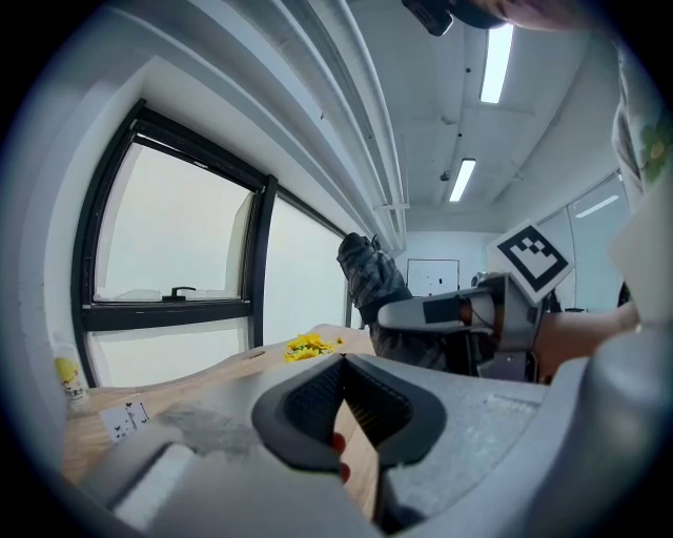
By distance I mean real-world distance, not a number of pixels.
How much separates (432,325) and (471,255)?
3871mm

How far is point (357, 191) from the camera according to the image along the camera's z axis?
1.508m

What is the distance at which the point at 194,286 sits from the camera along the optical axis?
65.7cm

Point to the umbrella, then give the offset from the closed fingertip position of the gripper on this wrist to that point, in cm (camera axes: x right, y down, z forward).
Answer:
[370,278], offset (3.0, -4.4, 7.2)

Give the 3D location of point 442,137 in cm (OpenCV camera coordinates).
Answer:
(144.4, -187.1, 157.5)

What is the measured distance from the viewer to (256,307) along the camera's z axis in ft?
2.940

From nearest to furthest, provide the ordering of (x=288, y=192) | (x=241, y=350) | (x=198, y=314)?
1. (x=198, y=314)
2. (x=241, y=350)
3. (x=288, y=192)

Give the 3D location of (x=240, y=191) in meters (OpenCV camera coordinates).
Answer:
(-0.621, -0.504, 0.851)

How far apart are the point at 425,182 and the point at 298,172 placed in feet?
9.434

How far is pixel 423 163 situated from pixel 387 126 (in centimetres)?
213.3

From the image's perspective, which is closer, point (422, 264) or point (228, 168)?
point (228, 168)

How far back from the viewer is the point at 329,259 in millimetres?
1909

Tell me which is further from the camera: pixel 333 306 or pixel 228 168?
pixel 333 306

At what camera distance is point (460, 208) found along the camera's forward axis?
2.990 metres

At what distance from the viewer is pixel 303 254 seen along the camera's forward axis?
1.459 meters

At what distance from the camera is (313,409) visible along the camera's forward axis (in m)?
0.065

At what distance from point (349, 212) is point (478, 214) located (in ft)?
10.964

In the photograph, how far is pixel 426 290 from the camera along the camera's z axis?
3106mm
